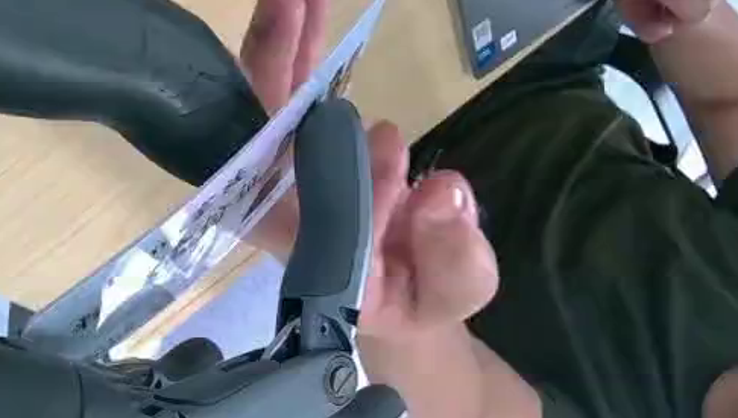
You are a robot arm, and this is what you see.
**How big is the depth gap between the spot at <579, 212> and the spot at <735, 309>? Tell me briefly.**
Close to 11.0 cm.

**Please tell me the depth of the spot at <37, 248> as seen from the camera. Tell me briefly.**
44.5 cm, roughly.

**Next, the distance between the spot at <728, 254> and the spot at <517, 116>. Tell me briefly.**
Straight line: 30.1 cm.

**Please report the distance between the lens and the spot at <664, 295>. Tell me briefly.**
It's about 70.9 cm away.

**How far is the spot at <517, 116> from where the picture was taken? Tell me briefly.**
Looks like 89.9 cm.

